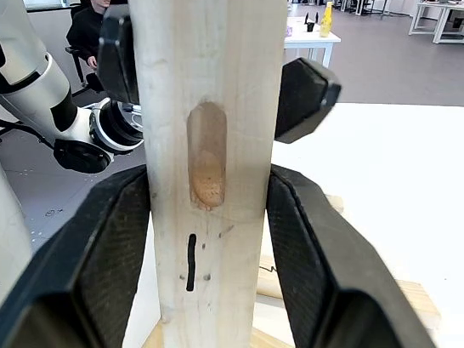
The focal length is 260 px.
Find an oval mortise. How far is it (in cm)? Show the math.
Location: (206, 153)
Endpoints: (188, 155), (225, 155)
Apparent span = 225 - 188 = 37 px
Real span: about 1.1 cm
Distance = focal length * real span / apparent span = 260 * 1.1 / 37 = 7.7 cm
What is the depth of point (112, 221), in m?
0.065
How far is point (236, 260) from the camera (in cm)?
9.3
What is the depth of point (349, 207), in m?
0.352
